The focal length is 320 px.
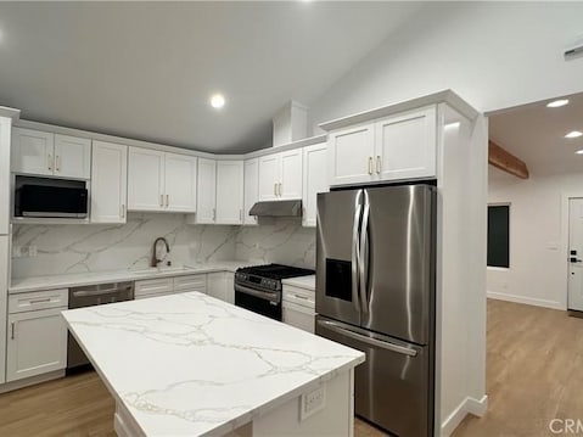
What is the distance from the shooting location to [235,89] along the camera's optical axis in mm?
3272

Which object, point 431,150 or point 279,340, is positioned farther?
point 431,150

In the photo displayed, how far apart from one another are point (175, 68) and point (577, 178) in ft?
22.2

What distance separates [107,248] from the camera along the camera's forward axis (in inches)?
138

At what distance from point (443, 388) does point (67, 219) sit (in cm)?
345

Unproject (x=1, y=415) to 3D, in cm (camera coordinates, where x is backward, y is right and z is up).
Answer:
(-214, -218, -149)

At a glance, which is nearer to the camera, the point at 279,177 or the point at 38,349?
the point at 38,349

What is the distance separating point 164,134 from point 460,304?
3416 mm

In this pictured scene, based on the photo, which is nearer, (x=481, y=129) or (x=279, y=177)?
(x=481, y=129)

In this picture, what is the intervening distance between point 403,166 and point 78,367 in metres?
3.40

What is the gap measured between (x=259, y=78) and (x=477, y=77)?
188cm

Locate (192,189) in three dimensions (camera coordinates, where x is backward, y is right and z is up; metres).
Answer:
(-3.94, -1.28, 0.37)

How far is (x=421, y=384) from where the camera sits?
2213 mm

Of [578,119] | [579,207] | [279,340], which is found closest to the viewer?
[279,340]

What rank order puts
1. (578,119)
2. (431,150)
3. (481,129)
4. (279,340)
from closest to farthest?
1. (279,340)
2. (431,150)
3. (481,129)
4. (578,119)

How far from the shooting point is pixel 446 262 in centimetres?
234

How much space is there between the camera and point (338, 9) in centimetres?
274

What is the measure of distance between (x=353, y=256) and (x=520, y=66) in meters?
1.81

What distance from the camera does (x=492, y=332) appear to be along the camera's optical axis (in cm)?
482

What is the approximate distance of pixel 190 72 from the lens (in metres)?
2.89

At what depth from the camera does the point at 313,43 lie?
118 inches

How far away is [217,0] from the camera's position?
2.34 m

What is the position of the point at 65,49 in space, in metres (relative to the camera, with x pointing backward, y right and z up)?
(-2.31, -1.79, 1.34)
